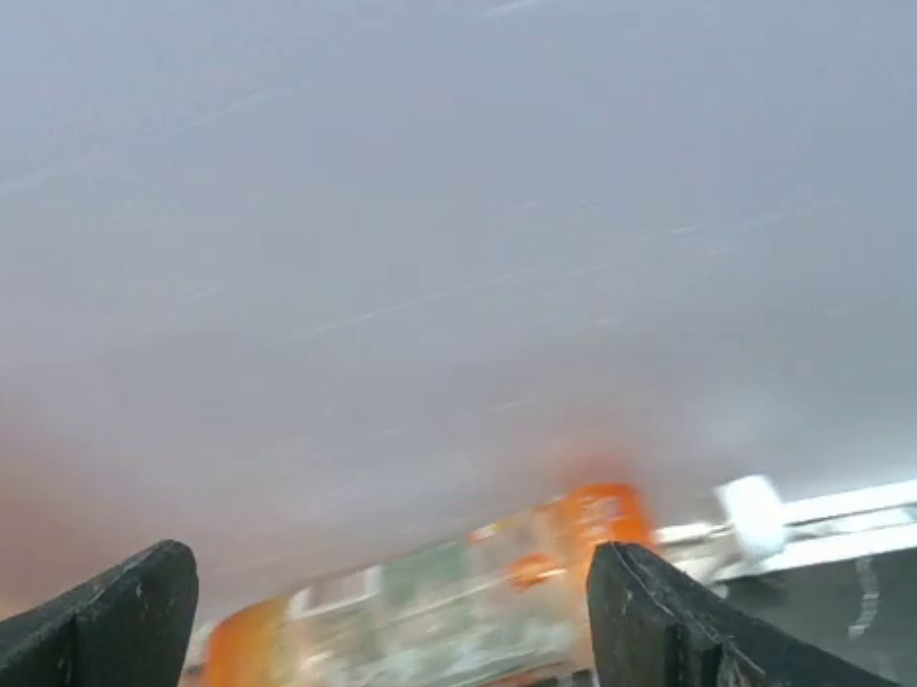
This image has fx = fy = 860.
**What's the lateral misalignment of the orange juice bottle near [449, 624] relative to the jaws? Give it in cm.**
Probably 1.4 cm to the right.

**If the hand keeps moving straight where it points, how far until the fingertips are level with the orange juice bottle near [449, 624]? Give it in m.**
0.065 m in the pointing direction.

